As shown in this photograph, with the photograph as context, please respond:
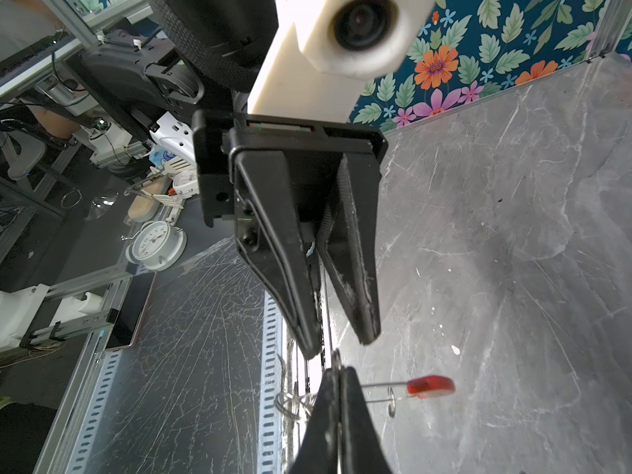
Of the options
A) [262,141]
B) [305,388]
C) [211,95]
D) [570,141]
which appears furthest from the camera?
[570,141]

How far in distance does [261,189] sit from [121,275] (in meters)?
0.769

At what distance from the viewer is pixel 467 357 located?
37.0 cm

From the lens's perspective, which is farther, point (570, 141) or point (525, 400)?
point (570, 141)

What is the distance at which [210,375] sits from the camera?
1.660 feet

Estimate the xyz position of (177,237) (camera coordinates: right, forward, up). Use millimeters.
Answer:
(-341, 696, 0)

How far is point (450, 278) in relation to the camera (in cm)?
43.1

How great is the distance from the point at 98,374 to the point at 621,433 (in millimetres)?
861

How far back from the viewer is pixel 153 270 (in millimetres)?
689

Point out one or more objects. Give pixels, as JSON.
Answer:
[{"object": "red segment", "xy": [431, 385]}]

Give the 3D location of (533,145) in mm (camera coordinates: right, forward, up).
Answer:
(433, 490, 170)

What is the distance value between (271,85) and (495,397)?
0.427 meters

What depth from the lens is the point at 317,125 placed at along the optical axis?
0.450 feet

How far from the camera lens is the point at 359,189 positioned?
0.419ft

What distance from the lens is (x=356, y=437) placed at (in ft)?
0.213

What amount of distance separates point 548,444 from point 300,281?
15.72 inches

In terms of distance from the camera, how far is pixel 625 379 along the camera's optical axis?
0.295 m

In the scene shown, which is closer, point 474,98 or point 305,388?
point 305,388
